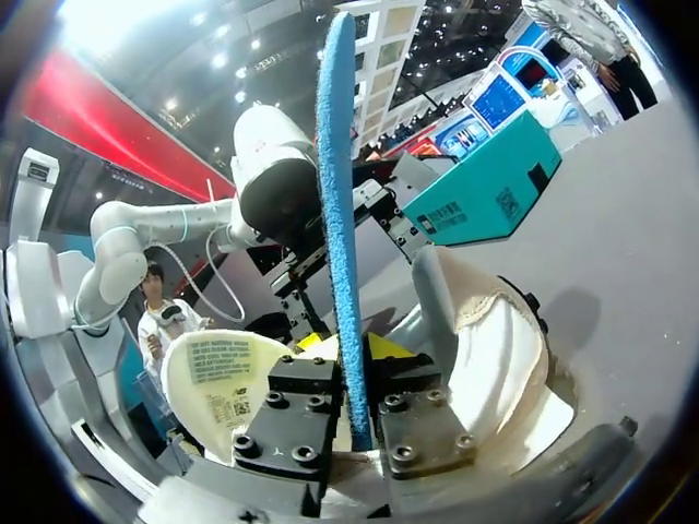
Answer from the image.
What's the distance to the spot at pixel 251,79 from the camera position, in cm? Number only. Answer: 389.9
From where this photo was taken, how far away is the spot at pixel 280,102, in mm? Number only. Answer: 4959
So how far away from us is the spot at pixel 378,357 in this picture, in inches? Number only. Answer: 3.4
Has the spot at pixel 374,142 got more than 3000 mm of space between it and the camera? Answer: yes
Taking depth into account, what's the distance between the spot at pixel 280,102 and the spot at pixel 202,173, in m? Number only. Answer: 2.757
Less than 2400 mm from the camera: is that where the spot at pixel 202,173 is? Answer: no
